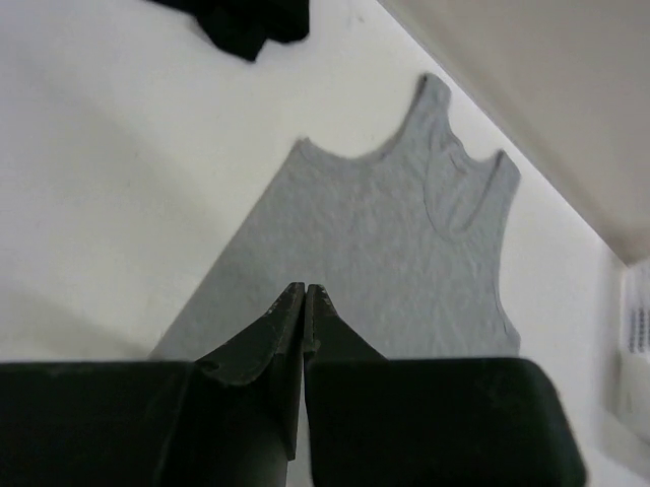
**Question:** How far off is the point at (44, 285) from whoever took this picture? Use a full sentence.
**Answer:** From the viewpoint of this photo, the point at (44, 285) is 0.250 meters away.

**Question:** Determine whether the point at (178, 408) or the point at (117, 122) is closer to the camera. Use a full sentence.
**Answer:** Between the point at (178, 408) and the point at (117, 122), the lens is nearest to the point at (178, 408).

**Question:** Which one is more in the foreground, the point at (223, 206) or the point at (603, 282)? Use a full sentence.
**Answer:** When the point at (223, 206) and the point at (603, 282) are compared by distance to the camera, the closer is the point at (223, 206).

